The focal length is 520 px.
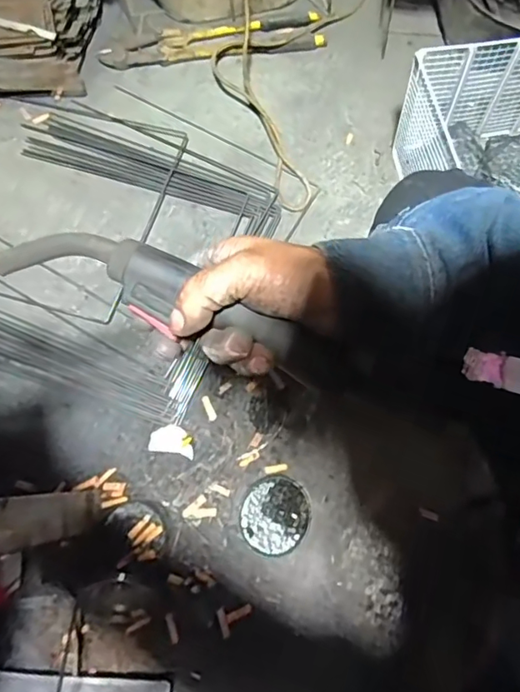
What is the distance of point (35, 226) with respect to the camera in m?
0.91

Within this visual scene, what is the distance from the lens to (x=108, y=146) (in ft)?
3.02

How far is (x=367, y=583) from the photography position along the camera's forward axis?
755 mm

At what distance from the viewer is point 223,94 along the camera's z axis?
3.019 feet

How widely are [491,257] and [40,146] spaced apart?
870mm

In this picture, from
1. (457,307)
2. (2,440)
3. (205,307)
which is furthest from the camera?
(2,440)

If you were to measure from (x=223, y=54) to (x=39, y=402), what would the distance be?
0.68m

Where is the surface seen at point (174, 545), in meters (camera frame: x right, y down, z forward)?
(-0.101, 0.250, 0.783)

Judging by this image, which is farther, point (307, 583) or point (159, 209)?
point (159, 209)

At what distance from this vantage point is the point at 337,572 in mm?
763

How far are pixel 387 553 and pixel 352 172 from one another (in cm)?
59.8

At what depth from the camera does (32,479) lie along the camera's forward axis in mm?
827

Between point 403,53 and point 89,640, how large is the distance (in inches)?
42.65

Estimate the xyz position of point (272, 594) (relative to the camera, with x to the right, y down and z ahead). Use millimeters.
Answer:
(27, 315, 769)

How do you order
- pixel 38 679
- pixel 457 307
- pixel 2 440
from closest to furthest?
pixel 457 307
pixel 38 679
pixel 2 440

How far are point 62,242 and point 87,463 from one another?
0.55 m

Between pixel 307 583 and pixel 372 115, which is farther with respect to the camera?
pixel 372 115

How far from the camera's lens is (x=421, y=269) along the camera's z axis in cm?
29.3

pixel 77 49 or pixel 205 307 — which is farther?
pixel 77 49

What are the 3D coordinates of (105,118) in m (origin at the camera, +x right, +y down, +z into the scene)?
(-0.276, -0.420, 0.932)

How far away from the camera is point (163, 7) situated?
934 mm

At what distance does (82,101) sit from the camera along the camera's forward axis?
93.9cm

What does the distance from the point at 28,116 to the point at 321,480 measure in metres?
0.80
